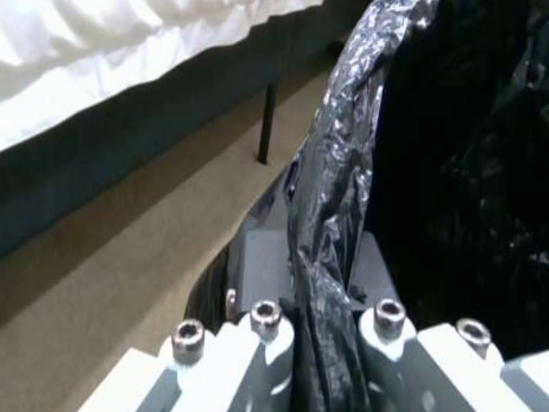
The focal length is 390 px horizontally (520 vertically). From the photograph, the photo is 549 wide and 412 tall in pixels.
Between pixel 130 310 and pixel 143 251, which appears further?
pixel 143 251

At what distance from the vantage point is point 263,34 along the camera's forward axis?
28.50 inches

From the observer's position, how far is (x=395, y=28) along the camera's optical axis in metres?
0.131

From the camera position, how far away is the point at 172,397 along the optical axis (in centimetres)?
8.0

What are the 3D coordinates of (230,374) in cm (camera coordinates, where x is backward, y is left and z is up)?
(-7.4, 0.9, -2.5)

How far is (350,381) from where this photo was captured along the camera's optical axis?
0.086 m

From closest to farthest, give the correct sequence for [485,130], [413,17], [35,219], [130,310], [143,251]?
[413,17] → [485,130] → [35,219] → [130,310] → [143,251]

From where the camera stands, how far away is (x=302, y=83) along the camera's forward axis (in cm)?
146.6

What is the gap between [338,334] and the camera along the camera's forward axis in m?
0.089

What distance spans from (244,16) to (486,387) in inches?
20.87

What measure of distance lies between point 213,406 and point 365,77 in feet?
0.280

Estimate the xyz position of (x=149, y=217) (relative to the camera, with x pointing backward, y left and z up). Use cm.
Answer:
(-75.9, 24.7, -1.7)

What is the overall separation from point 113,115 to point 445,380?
442mm

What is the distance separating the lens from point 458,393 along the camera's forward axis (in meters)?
0.067

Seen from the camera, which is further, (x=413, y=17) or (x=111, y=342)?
(x=111, y=342)

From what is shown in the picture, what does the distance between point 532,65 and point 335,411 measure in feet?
0.513

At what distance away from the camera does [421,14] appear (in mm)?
139

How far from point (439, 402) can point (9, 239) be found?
0.425m

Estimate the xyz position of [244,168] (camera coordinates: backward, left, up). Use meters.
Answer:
(-0.969, 0.077, 0.070)

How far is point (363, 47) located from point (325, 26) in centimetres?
96.2

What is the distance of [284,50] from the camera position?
33.01 inches

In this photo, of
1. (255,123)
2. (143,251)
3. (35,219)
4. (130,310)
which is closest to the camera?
(35,219)

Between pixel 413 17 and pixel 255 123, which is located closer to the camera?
pixel 413 17
